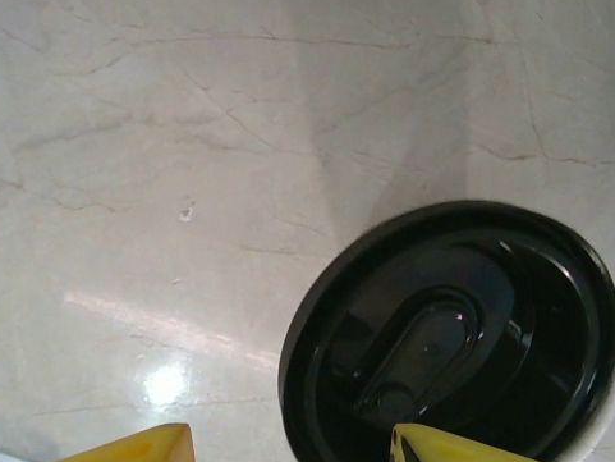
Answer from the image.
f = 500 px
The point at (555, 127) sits 235 mm from the camera.
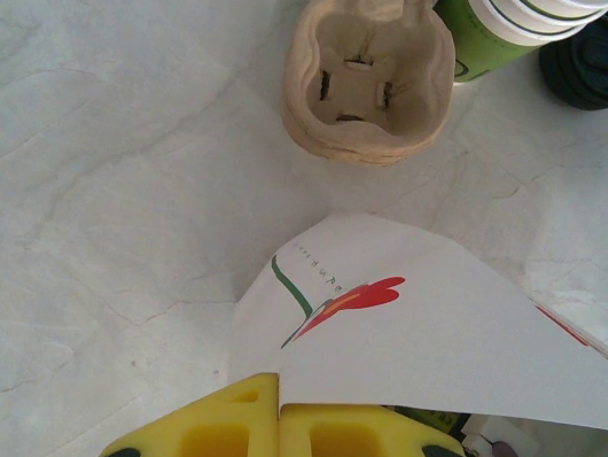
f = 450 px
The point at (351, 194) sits 363 mm from the camera.
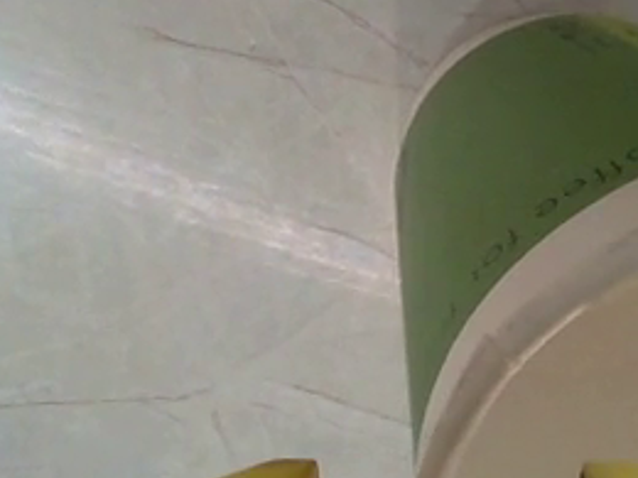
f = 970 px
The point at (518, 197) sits 109 mm from the camera.
